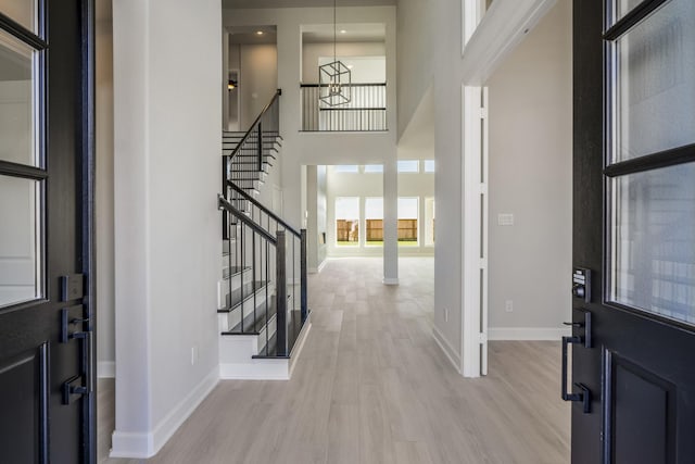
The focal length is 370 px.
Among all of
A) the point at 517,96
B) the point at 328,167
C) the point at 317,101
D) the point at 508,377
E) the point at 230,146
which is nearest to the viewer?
the point at 508,377

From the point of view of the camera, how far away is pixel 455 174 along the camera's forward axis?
329cm

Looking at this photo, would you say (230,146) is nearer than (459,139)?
No

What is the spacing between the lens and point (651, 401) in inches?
38.6

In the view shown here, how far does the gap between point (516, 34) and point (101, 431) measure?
3.45 meters

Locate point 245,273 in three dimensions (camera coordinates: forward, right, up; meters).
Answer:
(4.09, -1.12, -0.46)

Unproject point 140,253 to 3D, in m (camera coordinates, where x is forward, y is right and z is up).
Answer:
(2.00, -1.12, -0.12)

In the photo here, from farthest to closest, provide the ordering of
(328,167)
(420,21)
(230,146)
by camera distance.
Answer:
(328,167)
(230,146)
(420,21)

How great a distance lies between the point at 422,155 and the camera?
934 cm

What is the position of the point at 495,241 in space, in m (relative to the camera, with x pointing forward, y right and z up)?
(4.00, 1.60, -0.11)

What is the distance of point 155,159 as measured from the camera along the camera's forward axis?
6.82 ft

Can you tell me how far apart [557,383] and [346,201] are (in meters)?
11.7

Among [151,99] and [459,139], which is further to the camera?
[459,139]

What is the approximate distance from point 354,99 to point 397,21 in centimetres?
383

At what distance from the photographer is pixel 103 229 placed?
10.4 ft

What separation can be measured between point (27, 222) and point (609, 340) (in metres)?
1.81

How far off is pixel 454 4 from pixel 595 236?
2.86 m

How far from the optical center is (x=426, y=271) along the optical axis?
10.1m

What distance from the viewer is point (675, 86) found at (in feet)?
3.14

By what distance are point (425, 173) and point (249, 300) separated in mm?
11550

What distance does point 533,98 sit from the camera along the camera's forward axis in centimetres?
395

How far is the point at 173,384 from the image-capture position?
2.26 m

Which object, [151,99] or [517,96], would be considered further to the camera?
[517,96]
